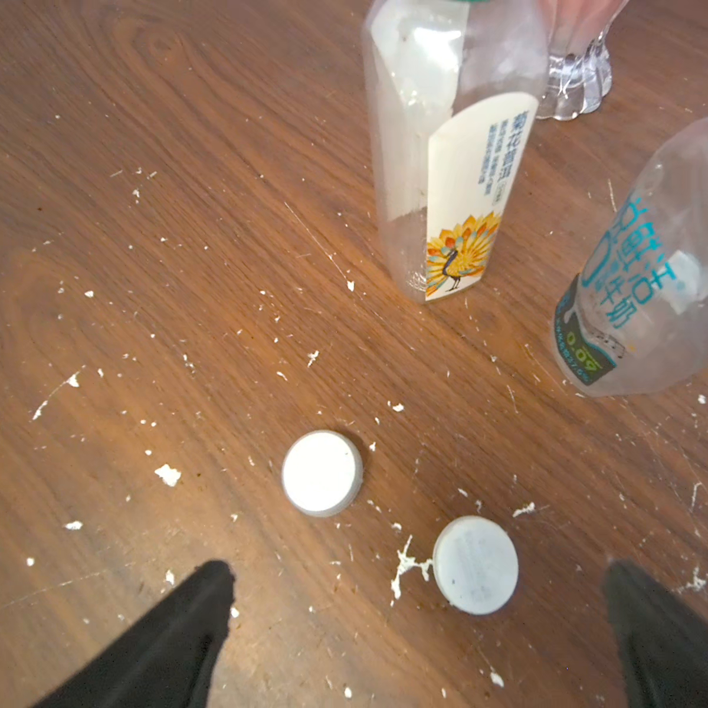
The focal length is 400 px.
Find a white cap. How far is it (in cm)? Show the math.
Position in the image: (474, 551)
Endpoints: (433, 565), (518, 565)
Apparent size = 518 - 433 = 85 px
Actual size: about 4.1 cm
Distance from the camera = focal length * actual size / apparent size = 400 * 4.1 / 85 = 19.3 cm
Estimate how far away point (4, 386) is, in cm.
22.9
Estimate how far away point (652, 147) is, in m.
0.313
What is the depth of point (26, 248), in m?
0.261
